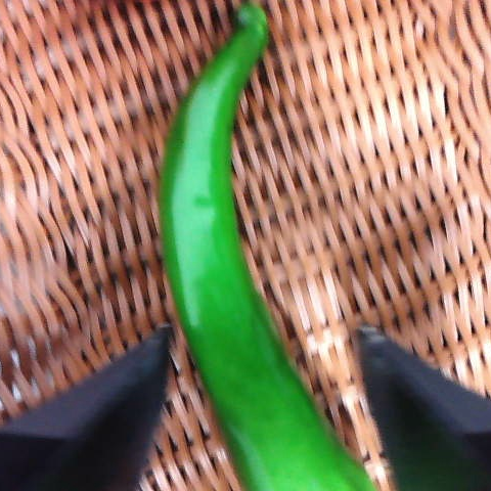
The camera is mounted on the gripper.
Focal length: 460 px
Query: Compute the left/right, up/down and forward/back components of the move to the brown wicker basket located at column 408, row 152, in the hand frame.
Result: 4.7 cm right / 4.7 cm up / 3.8 cm forward
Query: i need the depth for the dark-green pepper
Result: 11.7 cm
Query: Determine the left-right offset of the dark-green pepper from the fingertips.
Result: 0.5 cm right
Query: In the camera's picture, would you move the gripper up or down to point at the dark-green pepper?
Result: down
